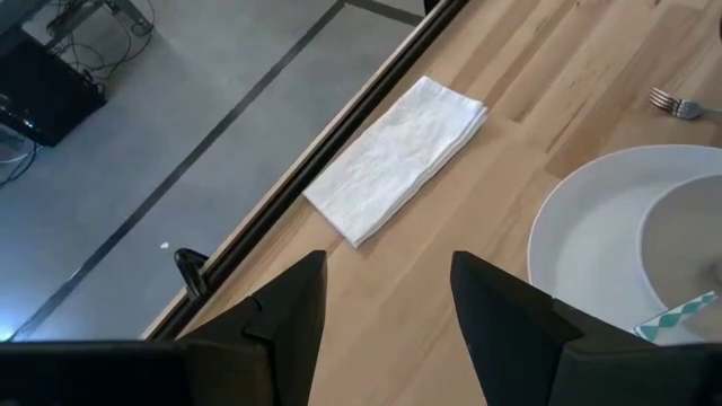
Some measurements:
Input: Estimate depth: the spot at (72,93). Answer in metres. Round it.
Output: ~2.16 metres
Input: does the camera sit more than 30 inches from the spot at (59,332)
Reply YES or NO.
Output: YES
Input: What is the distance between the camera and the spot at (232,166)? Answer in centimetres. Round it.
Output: ~175 centimetres
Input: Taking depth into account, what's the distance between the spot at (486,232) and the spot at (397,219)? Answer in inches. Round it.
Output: ~4 inches
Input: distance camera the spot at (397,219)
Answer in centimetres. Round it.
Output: ~44 centimetres
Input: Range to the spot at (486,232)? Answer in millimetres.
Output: ~405 millimetres
